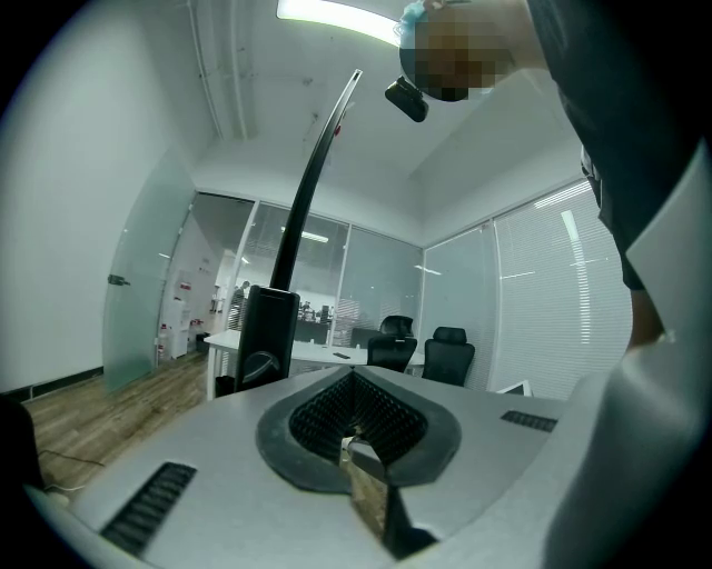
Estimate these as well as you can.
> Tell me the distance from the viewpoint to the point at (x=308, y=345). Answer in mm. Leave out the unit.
1820
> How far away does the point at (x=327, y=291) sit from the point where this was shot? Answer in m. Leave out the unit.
2.07
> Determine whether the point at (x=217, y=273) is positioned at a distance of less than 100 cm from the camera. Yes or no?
no
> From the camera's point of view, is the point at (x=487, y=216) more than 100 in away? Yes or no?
no
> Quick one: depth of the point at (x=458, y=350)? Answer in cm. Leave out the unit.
153
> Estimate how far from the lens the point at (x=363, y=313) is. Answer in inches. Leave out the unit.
86
